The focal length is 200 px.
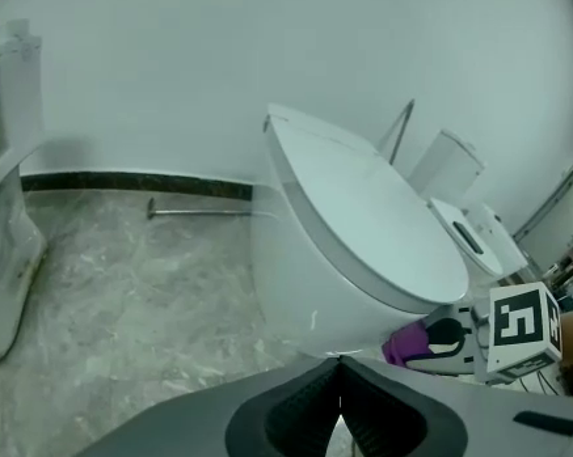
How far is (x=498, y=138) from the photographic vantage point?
0.951 meters

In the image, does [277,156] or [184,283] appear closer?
[277,156]

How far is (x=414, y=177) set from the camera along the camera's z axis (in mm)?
826

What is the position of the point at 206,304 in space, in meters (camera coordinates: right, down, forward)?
(-0.267, 0.237, 0.613)

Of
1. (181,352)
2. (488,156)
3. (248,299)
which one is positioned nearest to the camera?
(181,352)

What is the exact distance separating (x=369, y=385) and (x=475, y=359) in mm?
201

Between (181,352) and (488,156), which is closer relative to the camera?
(181,352)

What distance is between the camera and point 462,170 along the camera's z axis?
720 mm

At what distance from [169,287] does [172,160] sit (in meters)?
0.580

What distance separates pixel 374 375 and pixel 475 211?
2.024 meters

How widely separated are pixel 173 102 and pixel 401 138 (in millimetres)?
1084

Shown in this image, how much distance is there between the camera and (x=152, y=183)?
92.5 centimetres

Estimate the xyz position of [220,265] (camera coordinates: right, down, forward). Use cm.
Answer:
(-25.0, 13.3, 74.6)

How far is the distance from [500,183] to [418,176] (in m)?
1.564

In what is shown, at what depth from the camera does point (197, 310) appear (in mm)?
587

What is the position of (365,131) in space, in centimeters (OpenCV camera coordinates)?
(38.1, -51.4, 93.7)

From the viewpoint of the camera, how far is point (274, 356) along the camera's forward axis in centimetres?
53.0

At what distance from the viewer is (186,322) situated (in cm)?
54.9

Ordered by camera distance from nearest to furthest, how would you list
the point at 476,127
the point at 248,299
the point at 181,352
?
the point at 181,352 → the point at 248,299 → the point at 476,127

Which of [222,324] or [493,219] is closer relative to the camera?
[222,324]

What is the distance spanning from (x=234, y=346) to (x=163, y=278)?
1.104 feet

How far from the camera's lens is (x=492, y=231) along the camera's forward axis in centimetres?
107.1

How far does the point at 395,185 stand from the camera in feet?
1.593
